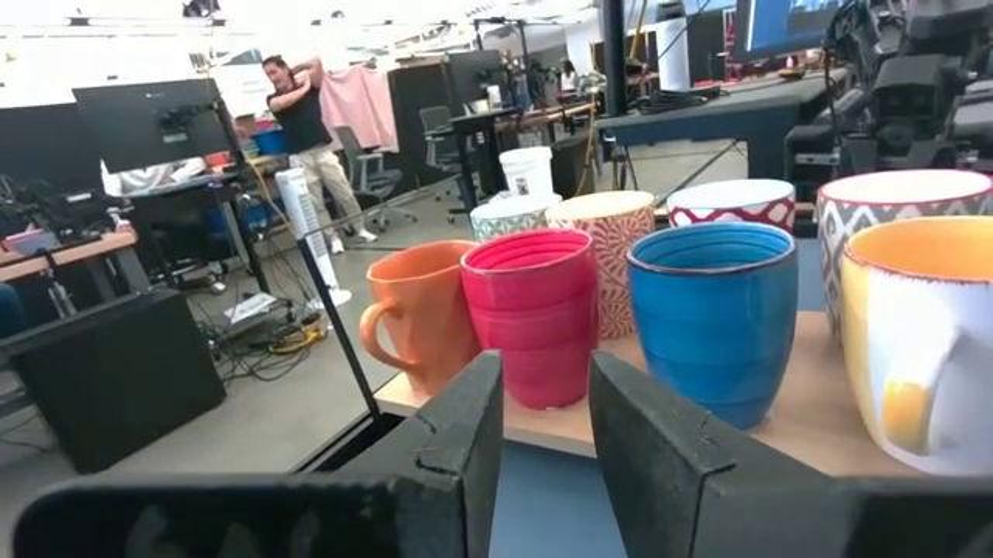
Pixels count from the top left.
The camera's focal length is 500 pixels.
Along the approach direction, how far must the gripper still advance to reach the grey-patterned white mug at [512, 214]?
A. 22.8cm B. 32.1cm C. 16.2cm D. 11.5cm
B. 32.1cm

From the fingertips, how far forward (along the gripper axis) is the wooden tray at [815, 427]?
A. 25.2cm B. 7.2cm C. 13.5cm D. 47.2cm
C. 13.5cm

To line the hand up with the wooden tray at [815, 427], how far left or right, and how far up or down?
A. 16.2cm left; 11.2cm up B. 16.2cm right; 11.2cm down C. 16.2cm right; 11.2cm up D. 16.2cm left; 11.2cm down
B. 16.2cm right; 11.2cm down

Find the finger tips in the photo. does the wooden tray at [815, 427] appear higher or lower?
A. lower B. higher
A. lower

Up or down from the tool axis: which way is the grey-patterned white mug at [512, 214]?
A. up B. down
B. down

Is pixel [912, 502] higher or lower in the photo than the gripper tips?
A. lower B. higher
A. lower

